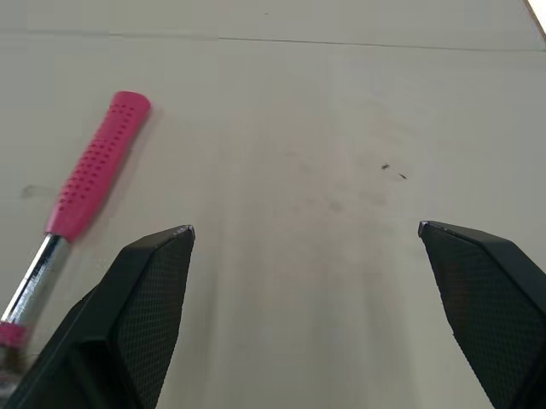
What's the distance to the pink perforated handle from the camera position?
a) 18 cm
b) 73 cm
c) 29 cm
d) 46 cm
a
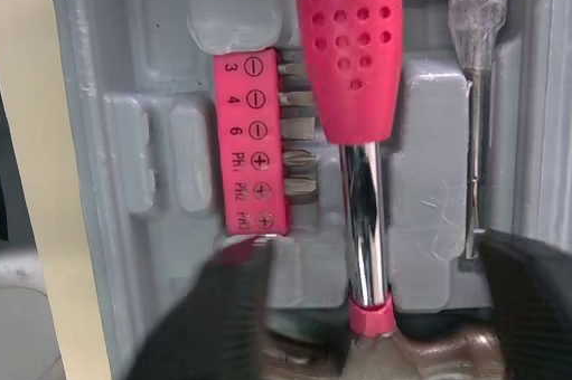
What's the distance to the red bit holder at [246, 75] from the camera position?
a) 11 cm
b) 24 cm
a
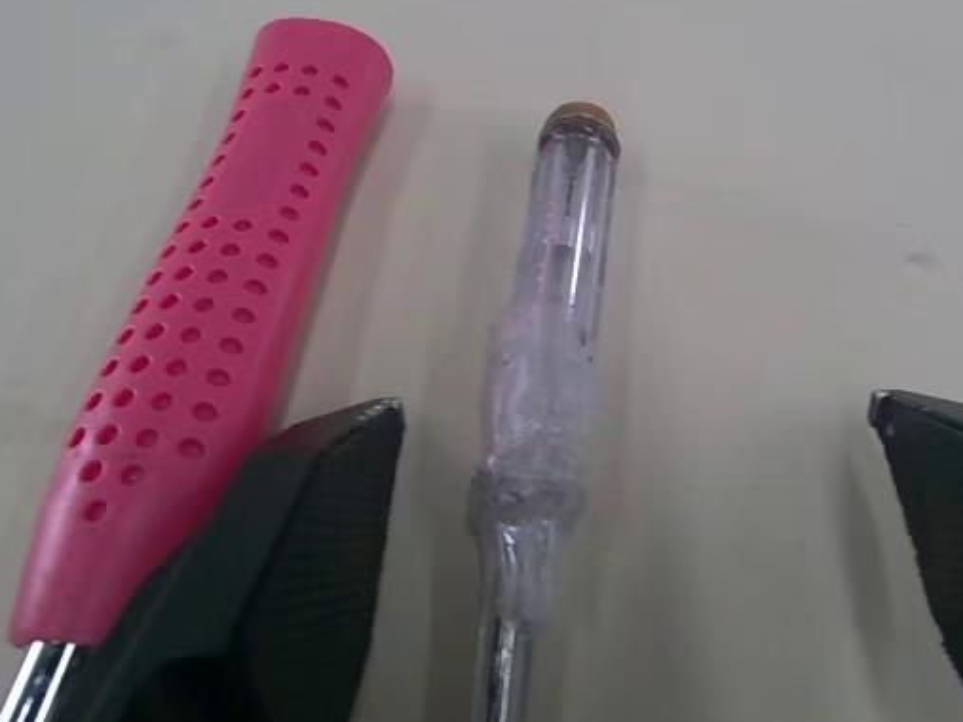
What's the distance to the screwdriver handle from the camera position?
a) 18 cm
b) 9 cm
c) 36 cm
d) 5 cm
b
